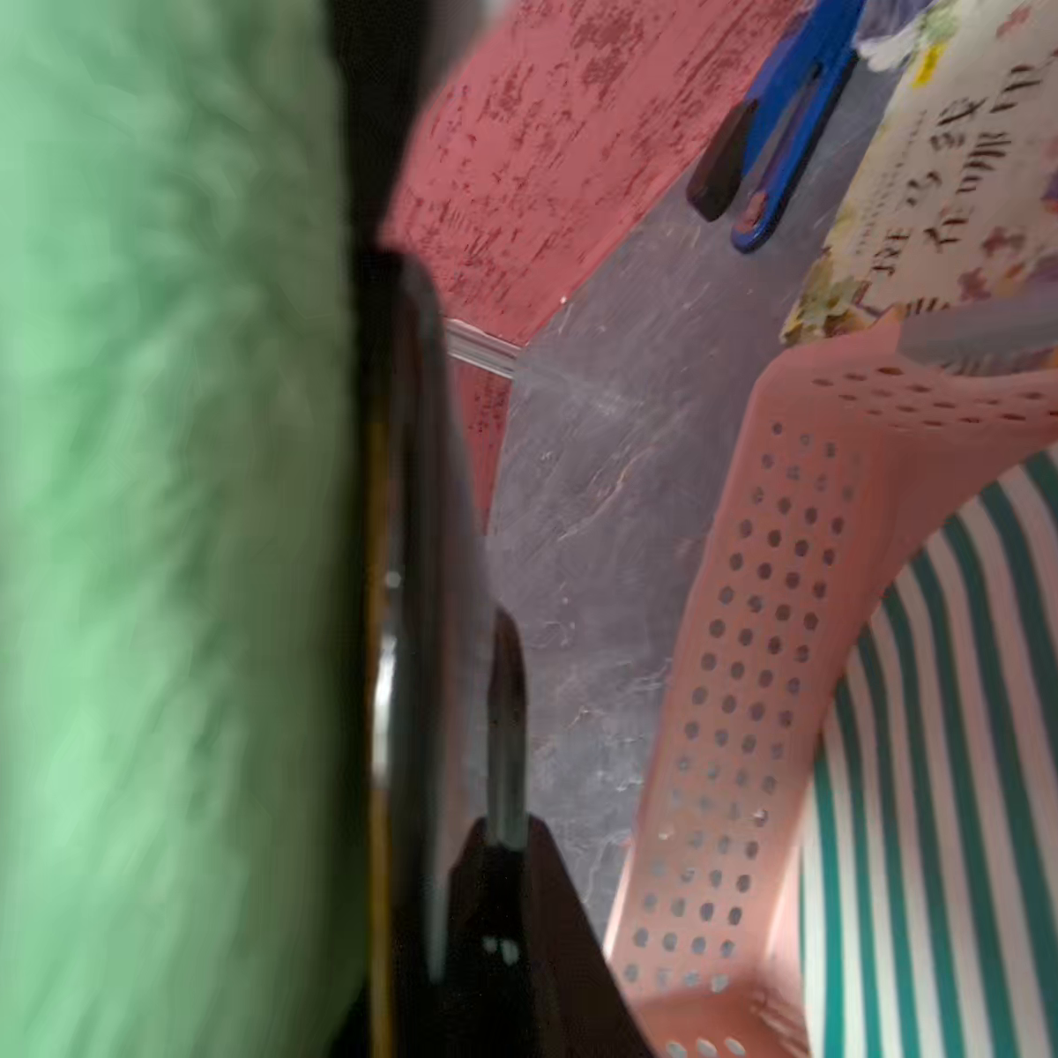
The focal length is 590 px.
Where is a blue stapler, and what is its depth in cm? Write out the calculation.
Position in the image: (789, 100)
Opposite edges: (744, 97), (818, 134)
Size in pixels = √((818 - 744)² + (134 - 97)²) = 83 px
Physical size ≈ 5.5 cm
Depth = focal length · physical size / size in pixels = 590 · 5.5 / 83 = 39.1 cm
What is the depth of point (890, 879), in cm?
22.0
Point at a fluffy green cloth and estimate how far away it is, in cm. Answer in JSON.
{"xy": [31, 145], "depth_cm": 4.6}
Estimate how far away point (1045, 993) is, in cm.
15.5
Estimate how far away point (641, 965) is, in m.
0.263
